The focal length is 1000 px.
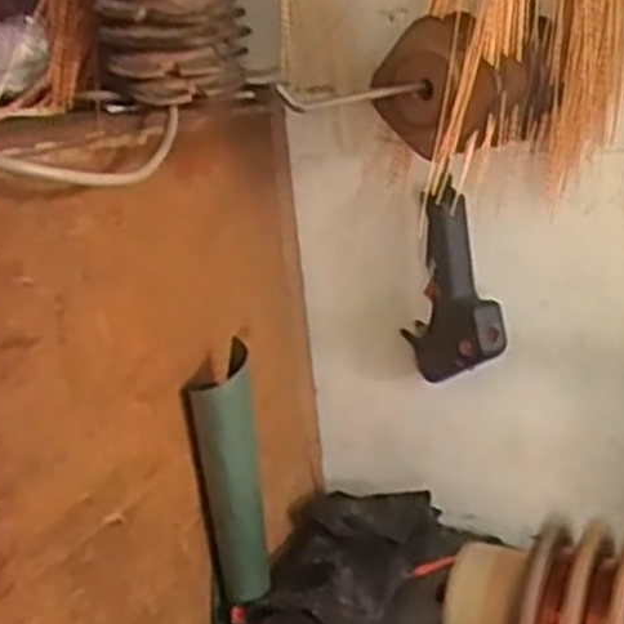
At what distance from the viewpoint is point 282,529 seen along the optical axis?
2.373 ft

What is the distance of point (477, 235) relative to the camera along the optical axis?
0.65m

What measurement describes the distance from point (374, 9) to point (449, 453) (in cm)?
31.4

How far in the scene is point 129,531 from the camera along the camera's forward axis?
0.56m

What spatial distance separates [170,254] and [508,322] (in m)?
0.24

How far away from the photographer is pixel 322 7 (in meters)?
0.62

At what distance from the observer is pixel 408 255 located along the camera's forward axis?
27.28 inches

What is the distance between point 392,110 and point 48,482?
10.36 inches

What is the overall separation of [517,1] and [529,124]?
78 millimetres

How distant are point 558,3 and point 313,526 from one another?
1.281 ft

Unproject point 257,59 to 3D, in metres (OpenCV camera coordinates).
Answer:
(-0.038, -0.175, 0.689)

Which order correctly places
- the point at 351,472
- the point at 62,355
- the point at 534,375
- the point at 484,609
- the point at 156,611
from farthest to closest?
the point at 351,472, the point at 534,375, the point at 156,611, the point at 62,355, the point at 484,609

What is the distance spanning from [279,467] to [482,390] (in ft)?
0.50

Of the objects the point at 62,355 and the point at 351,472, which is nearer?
the point at 62,355

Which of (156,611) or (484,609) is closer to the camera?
(484,609)

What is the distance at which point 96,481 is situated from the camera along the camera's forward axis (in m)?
0.54

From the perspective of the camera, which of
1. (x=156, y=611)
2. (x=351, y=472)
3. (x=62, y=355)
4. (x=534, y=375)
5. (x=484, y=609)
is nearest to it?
(x=484, y=609)

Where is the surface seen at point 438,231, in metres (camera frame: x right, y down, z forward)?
(0.081, -0.052, 0.639)

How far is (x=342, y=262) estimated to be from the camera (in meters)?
0.72

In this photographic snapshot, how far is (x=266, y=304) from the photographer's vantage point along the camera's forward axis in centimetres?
68.1

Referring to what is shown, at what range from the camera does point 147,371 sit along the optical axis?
56.7 cm

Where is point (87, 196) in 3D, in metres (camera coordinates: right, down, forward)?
(-0.117, -0.060, 0.520)

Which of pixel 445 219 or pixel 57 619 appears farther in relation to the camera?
pixel 445 219
